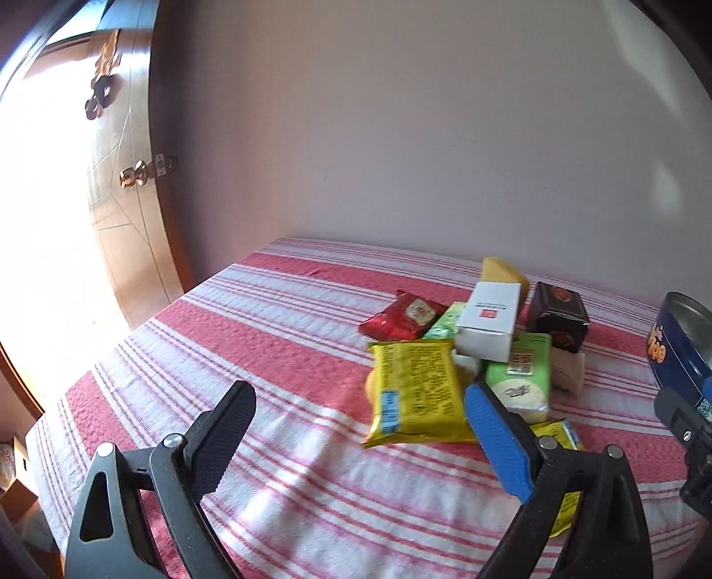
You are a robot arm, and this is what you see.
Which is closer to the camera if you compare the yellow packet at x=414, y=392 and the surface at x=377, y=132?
the yellow packet at x=414, y=392

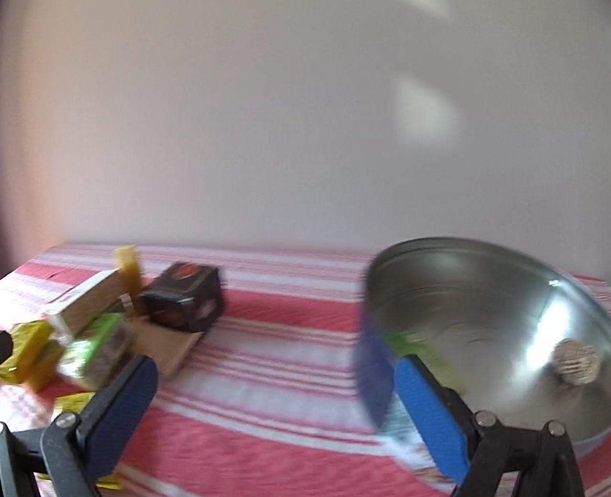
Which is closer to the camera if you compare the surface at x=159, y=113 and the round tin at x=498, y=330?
the round tin at x=498, y=330

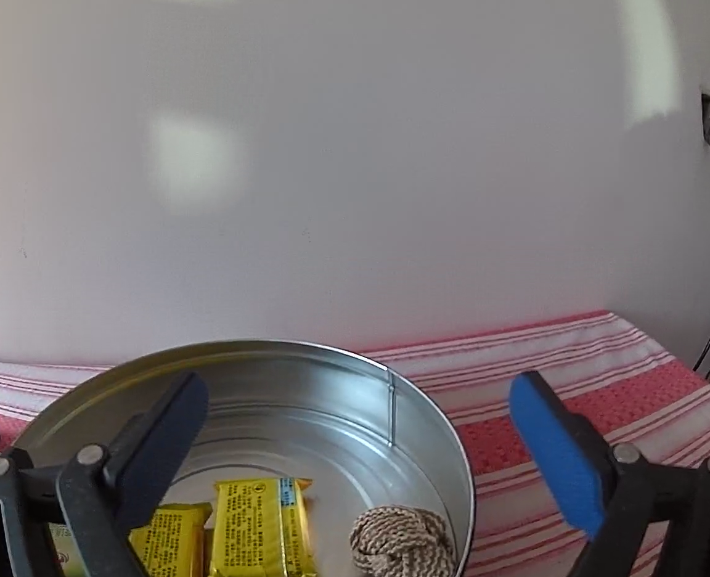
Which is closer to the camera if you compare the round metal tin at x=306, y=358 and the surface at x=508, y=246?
the round metal tin at x=306, y=358

